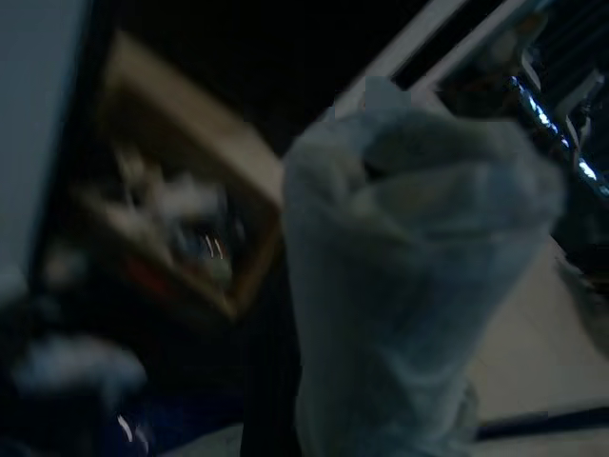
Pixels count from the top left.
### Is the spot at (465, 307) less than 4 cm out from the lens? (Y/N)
N.

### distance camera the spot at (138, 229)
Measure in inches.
24.7 in.

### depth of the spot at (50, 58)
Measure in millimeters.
254 mm.

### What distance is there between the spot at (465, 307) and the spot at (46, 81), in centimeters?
30.6 cm.

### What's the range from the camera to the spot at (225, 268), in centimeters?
67.6 cm.

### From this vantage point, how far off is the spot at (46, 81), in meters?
0.268 m.

